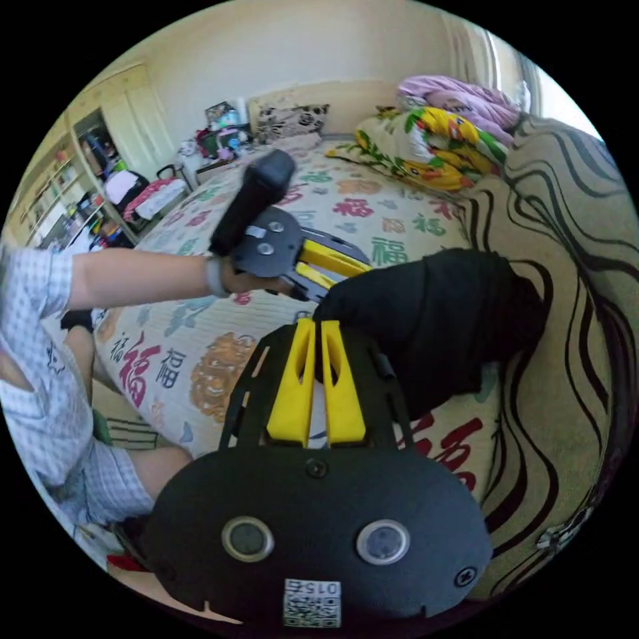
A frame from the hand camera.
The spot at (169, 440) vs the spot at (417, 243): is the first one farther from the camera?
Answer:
no
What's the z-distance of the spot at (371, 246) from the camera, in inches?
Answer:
20.8 in
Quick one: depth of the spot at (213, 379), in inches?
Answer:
14.3 in
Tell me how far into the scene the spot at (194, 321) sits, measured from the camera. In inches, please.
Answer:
17.9 in
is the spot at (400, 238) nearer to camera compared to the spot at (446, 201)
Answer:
yes
